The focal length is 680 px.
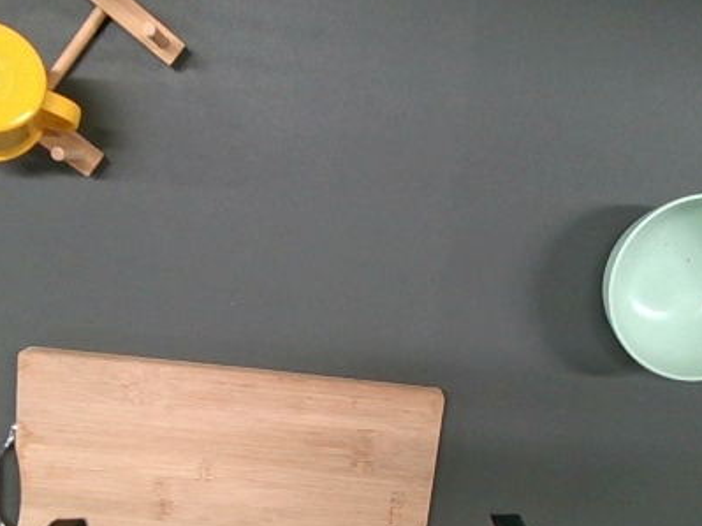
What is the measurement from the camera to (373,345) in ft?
1.758

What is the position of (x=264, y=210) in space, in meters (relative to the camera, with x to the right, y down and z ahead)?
(-0.066, -0.040, 0.520)

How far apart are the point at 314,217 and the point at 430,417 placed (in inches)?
7.09

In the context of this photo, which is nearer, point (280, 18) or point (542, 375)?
point (280, 18)

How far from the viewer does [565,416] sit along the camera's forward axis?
0.550 metres

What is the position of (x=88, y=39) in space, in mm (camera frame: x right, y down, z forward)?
(-189, -161, 494)

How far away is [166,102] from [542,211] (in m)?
0.296

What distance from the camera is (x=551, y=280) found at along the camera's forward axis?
0.537 metres

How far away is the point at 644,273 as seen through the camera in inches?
20.92

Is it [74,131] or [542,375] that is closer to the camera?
[74,131]

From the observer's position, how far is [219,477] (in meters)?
0.531

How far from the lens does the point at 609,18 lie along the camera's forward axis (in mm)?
516

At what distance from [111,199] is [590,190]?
0.365 m

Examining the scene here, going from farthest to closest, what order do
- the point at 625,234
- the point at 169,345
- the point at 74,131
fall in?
the point at 169,345 → the point at 625,234 → the point at 74,131

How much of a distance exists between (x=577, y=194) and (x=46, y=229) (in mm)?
407

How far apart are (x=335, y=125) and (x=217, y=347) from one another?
0.633ft

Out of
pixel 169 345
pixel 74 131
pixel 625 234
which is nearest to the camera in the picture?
pixel 74 131

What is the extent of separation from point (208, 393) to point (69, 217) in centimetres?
17.1

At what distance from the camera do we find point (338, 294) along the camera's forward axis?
530mm

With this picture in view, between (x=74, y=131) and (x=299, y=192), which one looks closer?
(x=74, y=131)

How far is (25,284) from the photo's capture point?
0.518 m

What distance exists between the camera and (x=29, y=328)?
0.522 m

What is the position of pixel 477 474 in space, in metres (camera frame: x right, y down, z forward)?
(0.104, 0.173, 0.552)
